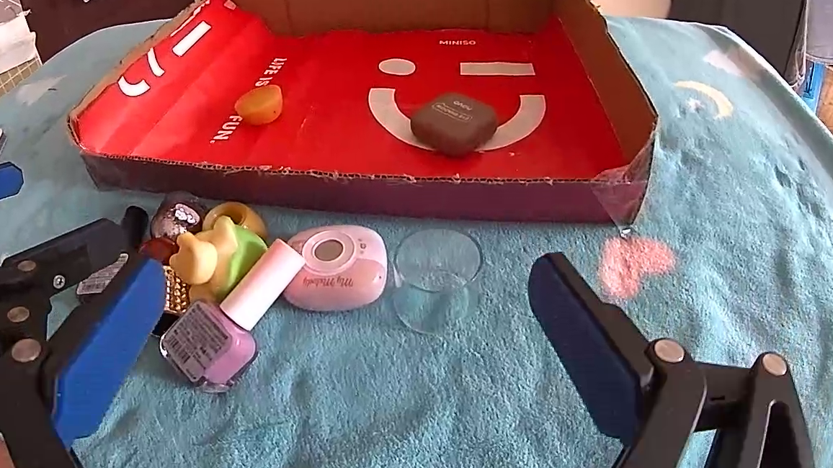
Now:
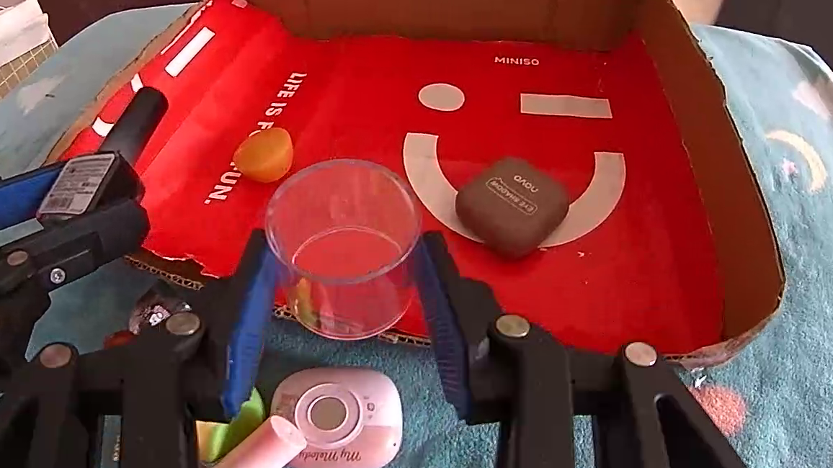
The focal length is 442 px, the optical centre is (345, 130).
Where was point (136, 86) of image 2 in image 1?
[151, 58]
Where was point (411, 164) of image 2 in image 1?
[374, 106]
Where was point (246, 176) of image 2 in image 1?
[244, 121]
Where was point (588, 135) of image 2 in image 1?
[515, 86]
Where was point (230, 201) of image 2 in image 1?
[232, 140]
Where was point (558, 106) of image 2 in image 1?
[491, 69]
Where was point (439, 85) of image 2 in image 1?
[395, 60]
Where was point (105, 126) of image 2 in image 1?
[128, 84]
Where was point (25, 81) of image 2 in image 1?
[20, 86]
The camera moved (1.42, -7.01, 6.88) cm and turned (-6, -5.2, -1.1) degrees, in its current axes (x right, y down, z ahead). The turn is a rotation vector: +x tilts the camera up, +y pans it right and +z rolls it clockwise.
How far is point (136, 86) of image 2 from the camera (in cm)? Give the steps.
In image 1: (151, 58)
Lens distortion: too large to triangulate
Depth by eye ≈ 28.7 cm
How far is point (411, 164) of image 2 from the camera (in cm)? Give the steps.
In image 1: (374, 106)
Lens distortion: small
Corrected for the turn = (374, 106) rotated by (6, 5.2, 1.1) degrees = (416, 60)
Disparity in y = 60 − 164 = -104 px
Pixels from centre = 60 − 130 = -70 px
Depth = (focal length × move down − pixels from centre × move ahead) / disparity = (442 × (-7.01) − (-70) × 6.88) / (-104) = (-3098.42 − (-481.6)) / (-104) = -2616.82 / (-104) = 25.2 cm
